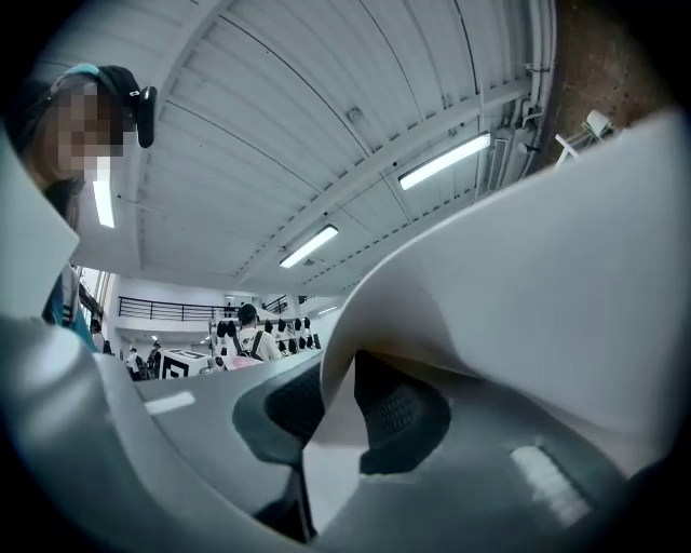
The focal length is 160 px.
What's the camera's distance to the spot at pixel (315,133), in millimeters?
~1265 millimeters
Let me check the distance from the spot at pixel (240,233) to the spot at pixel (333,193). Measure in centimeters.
~150.0 centimeters
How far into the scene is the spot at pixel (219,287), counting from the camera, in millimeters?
~2890 millimeters
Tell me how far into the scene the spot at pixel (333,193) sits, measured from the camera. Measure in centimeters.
~185.5 centimeters
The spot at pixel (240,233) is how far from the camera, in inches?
~84.8 inches
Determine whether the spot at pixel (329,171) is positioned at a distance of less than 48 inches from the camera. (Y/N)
N
